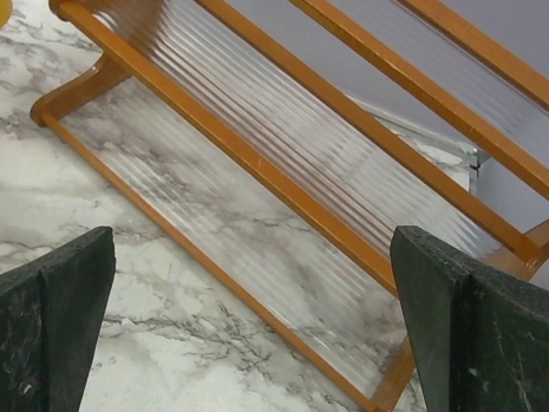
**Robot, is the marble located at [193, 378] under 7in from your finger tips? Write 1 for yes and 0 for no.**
0

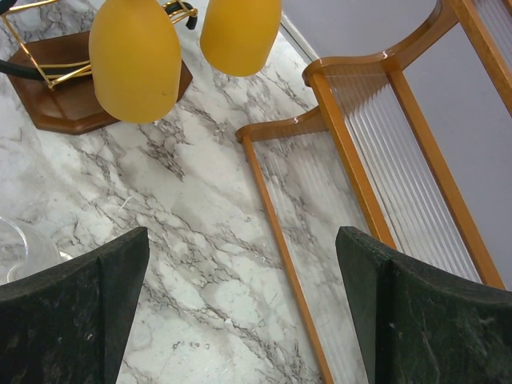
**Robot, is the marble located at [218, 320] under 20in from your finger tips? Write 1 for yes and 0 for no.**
1

